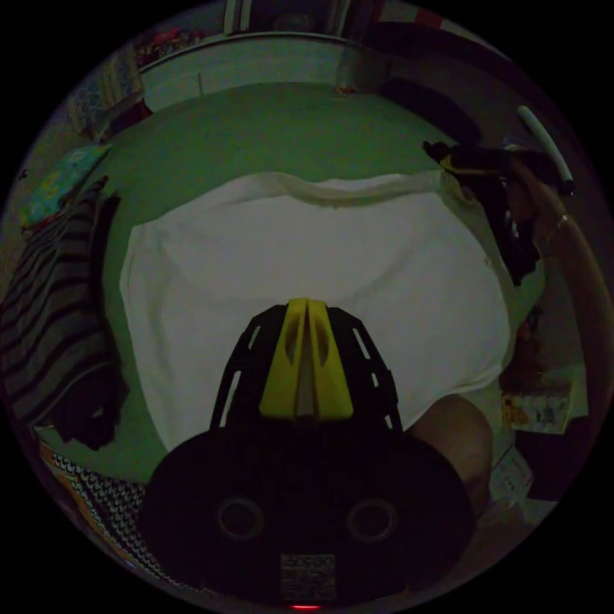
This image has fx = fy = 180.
**Need depth of the point at column 215, row 270 from the camera. Roughly is fine. Reply in plain English.**
Roughly 253 mm.

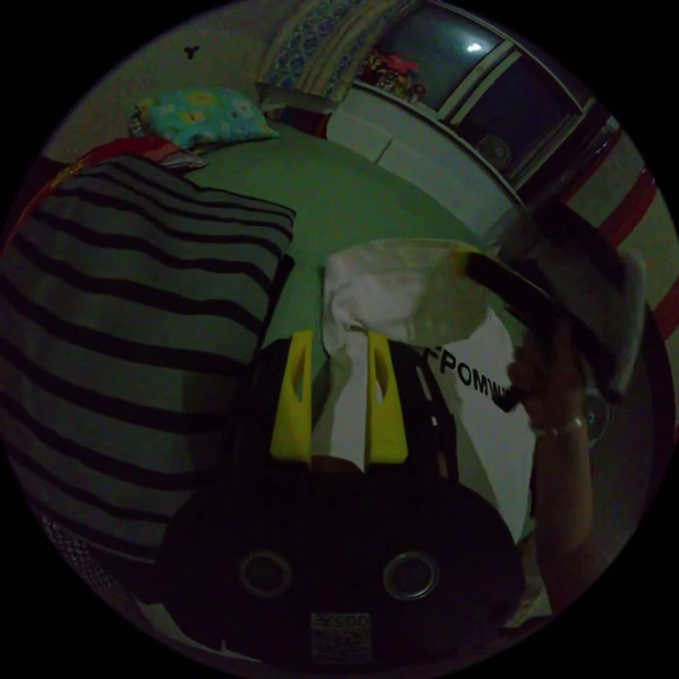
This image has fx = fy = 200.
**Need depth of the point at column 465, row 467 from the camera. Roughly is fine. Reply in plain English.**
Roughly 306 mm.

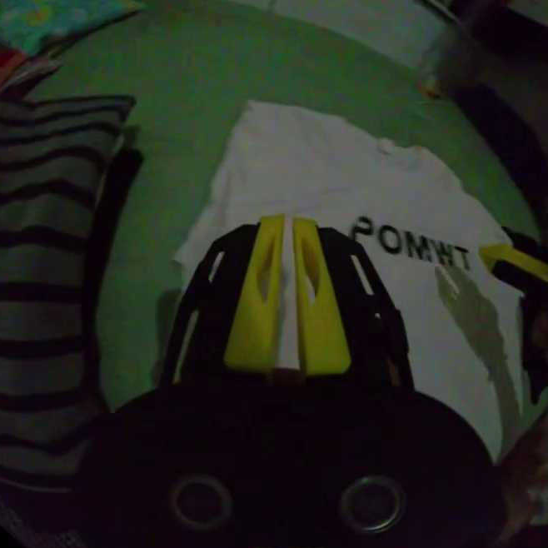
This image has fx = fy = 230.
**Need depth of the point at column 176, row 151 from the camera. Roughly is fine. Reply in plain English.**
Roughly 321 mm.

